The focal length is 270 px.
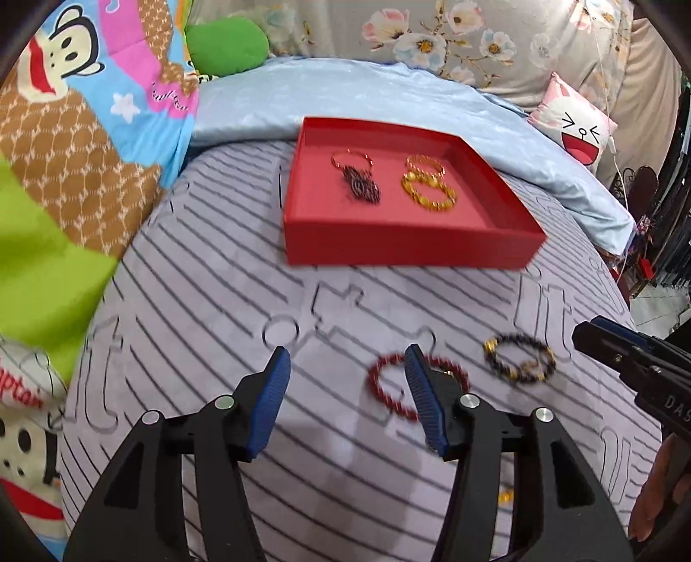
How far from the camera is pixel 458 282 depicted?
21.6 centimetres

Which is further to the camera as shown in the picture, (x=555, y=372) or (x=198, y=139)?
(x=198, y=139)

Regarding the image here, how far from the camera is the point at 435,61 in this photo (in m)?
0.776

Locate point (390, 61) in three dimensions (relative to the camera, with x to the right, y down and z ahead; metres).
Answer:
(0.183, -0.892, 0.793)

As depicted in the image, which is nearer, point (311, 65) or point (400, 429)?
point (400, 429)

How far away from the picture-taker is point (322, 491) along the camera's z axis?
115mm

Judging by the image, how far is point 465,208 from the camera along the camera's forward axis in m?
0.291

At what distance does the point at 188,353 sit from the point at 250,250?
10.1 cm

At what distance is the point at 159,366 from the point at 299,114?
375 mm

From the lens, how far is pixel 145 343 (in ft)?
0.494

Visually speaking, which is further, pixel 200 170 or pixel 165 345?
pixel 200 170

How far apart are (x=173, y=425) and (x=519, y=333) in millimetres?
241

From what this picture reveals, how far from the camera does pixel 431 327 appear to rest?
0.616ft

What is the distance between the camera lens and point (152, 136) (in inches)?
10.76

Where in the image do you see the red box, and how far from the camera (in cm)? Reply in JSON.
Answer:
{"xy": [406, 250], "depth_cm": 20.2}

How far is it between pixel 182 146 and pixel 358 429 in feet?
1.341

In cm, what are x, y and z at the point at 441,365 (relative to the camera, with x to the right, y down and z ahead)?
(6.5, 5.8, 16.7)

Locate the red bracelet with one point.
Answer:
[388, 389]

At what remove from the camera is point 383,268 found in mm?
217
